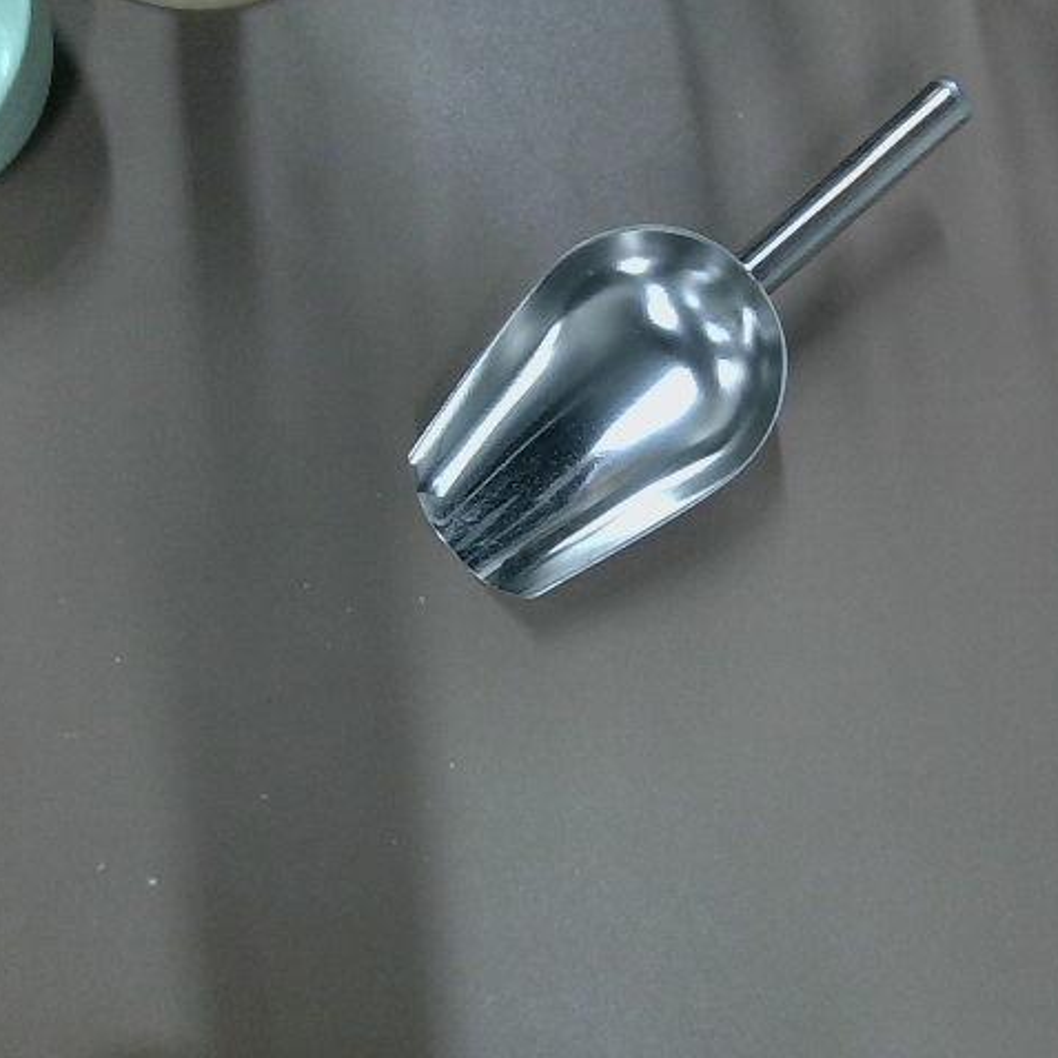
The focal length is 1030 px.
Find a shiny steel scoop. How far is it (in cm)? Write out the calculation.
Location: (622, 393)
Edges: (611, 231), (781, 390)
Size in the image = sqrt((781 - 611)**2 + (390 - 231)**2) = 233 px
Real size ~ 8.0 cm
Distance from the camera = focal length * real size / size in the image = 1030 * 8.0 / 233 = 35.4 cm
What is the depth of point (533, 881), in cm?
38.0
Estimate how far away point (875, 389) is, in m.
0.393
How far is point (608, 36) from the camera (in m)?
0.398
